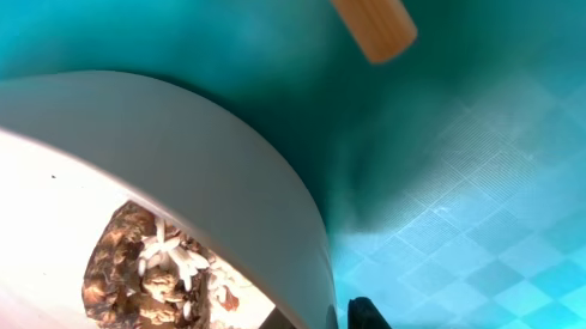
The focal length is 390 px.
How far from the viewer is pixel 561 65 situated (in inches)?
2.78

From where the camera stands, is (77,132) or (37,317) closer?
(77,132)

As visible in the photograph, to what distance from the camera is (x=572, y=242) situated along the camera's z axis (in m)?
0.090

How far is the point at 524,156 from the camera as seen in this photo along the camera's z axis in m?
0.082

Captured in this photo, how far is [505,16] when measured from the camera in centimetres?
6.9

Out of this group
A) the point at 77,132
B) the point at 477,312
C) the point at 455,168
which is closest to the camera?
the point at 77,132

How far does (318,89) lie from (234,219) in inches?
1.41

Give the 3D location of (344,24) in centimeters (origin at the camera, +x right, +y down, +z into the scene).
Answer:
(1.0, -2.8, 7.7)

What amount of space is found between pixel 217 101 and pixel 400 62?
43mm

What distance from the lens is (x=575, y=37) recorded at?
6.8 centimetres

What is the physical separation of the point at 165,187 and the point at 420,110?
0.053 m

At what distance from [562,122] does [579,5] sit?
23 mm

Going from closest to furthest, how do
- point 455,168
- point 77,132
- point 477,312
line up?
point 77,132 < point 455,168 < point 477,312

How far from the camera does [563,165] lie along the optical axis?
0.081 metres

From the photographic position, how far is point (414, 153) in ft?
0.290

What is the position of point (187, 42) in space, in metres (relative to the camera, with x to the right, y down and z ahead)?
(-0.023, -0.027, 0.088)

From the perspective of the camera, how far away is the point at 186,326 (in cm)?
10.4

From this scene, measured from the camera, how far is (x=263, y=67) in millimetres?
86

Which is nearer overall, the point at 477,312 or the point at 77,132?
the point at 77,132

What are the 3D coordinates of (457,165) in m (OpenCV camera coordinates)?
(0.038, 0.000, 0.087)

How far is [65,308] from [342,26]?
4.76 inches

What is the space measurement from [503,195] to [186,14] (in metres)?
0.082

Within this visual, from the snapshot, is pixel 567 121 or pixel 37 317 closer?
pixel 567 121
